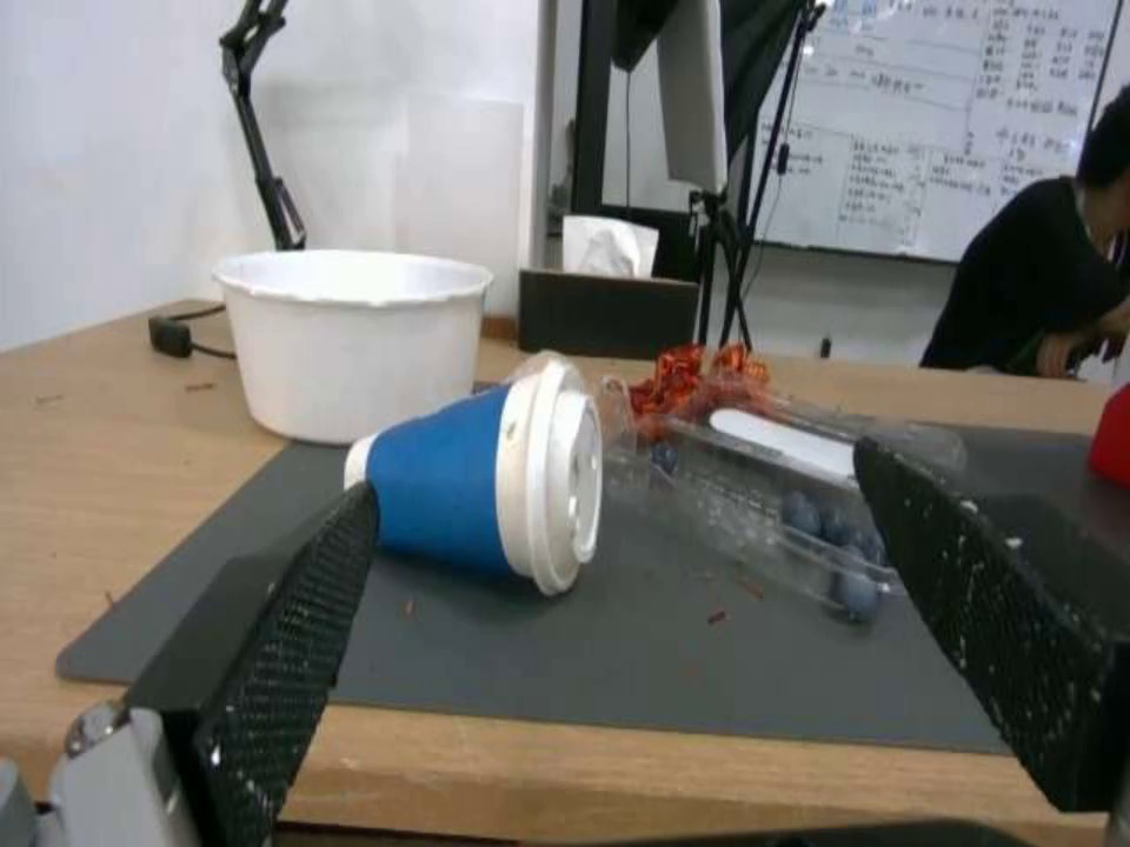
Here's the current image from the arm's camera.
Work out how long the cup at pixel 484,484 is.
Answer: approximately 119mm
